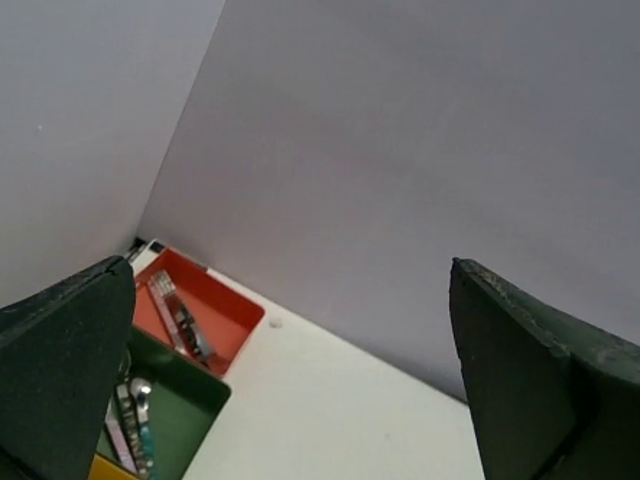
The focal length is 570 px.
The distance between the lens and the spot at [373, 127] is 0.886 m.
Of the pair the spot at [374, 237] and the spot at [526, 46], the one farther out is the spot at [374, 237].
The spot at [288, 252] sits 1.020 m from the camera.
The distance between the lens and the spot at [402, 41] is 0.816 m.
